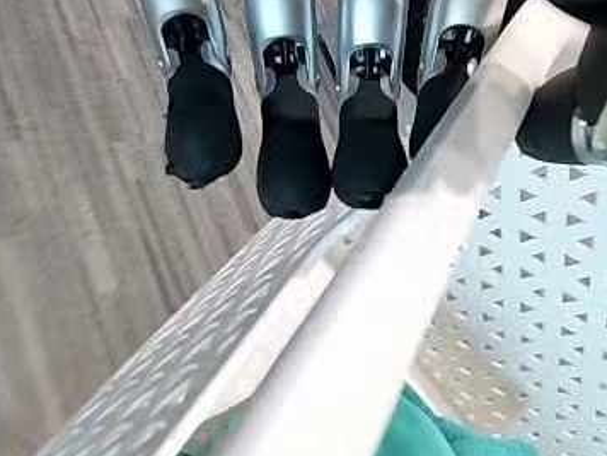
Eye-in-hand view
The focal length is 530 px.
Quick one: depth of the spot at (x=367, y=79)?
4.6 inches
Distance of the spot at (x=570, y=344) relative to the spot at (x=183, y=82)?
6.7 inches
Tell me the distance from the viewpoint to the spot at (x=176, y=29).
4.6 inches
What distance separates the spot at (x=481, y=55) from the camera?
4.5 inches
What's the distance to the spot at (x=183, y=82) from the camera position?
4.5 inches
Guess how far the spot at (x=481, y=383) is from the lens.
9.6 inches
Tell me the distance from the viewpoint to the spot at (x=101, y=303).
29.8 inches
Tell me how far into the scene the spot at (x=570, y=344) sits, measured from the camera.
7.9 inches
